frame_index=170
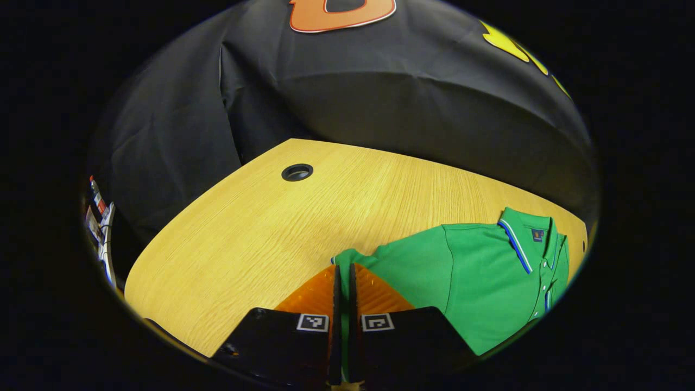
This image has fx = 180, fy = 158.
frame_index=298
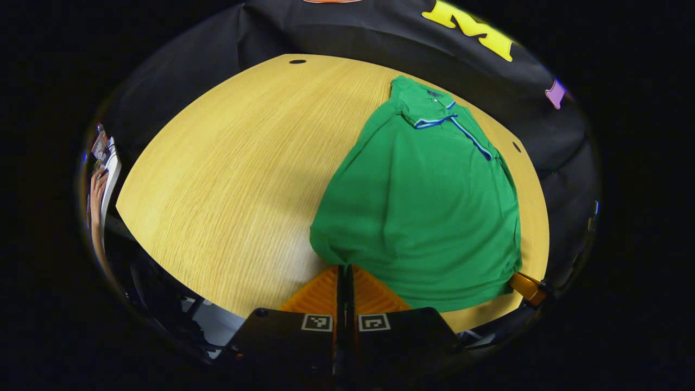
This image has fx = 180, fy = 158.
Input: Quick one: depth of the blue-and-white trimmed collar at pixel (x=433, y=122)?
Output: Around 26.5 cm
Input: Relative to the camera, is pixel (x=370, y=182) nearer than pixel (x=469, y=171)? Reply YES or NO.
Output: YES
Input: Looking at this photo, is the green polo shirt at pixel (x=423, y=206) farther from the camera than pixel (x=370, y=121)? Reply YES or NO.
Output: NO
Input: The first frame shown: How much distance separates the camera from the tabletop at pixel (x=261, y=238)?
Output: Around 16.4 cm
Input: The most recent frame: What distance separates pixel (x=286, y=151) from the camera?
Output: Around 20.0 cm
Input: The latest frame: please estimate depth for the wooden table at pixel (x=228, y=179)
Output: Around 17.1 cm
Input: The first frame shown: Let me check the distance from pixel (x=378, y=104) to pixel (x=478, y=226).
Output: Around 28.2 cm
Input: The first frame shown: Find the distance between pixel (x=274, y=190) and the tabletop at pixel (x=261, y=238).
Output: Around 9.1 cm
